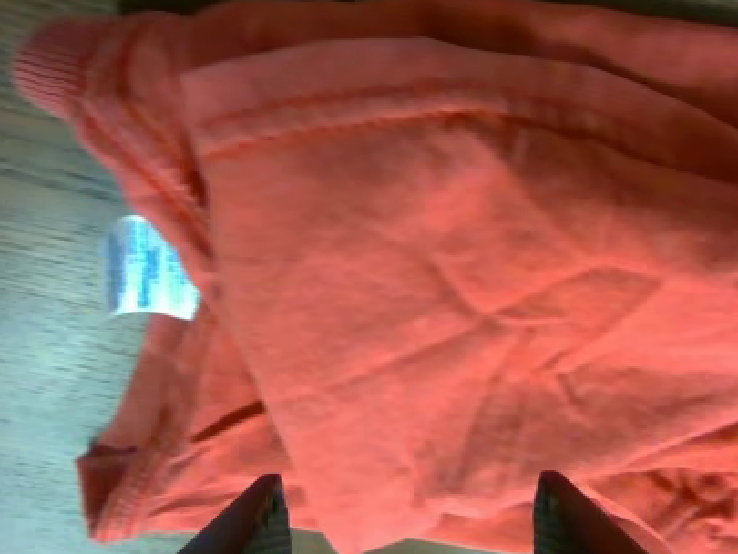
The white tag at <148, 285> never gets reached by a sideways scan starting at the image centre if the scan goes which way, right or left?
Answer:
right
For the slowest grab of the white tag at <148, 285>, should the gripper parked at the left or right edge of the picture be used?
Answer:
right
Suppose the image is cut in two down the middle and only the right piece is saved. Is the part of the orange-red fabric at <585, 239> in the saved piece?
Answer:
yes
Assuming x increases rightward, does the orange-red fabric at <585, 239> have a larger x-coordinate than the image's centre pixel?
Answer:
yes
